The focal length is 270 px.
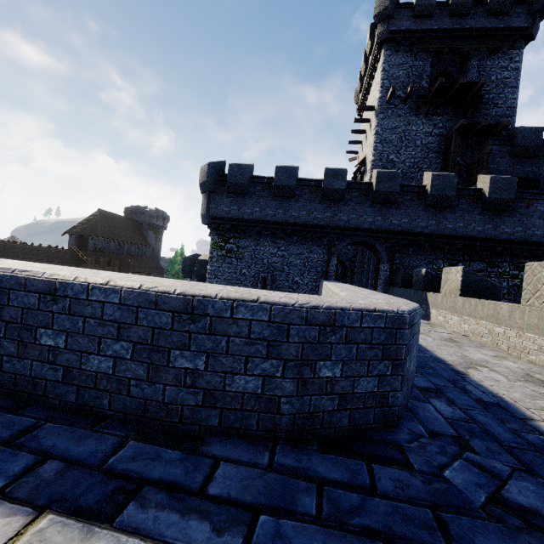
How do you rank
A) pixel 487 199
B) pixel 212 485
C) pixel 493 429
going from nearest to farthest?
pixel 212 485 → pixel 493 429 → pixel 487 199

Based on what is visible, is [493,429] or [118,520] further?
[493,429]

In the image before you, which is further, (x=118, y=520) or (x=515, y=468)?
(x=515, y=468)

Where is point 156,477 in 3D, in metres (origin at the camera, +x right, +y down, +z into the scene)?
(-0.65, 1.16, 1.54)

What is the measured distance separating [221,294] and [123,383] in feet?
3.21

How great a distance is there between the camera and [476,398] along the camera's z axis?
3.23m

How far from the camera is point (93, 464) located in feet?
5.24

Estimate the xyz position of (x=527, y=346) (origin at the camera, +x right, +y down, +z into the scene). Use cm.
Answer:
(520, 151, 554)

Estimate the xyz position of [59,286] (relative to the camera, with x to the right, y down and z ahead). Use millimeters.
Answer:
(-1637, 108, 2100)

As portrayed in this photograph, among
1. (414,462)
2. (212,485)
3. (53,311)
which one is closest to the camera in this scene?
(212,485)

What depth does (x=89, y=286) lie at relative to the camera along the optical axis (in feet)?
6.76

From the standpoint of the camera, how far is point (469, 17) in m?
19.9

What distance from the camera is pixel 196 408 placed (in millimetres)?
1960

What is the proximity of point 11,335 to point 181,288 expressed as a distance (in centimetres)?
144

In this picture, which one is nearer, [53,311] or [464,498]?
[464,498]

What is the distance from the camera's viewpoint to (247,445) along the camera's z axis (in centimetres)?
190

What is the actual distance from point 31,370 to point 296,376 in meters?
2.07

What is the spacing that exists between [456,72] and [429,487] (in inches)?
1143

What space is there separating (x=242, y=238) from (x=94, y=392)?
53.0ft

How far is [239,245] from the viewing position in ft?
59.4

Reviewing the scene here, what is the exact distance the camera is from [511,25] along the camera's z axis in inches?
765

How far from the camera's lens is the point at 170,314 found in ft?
6.43

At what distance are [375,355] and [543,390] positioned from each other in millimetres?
3411
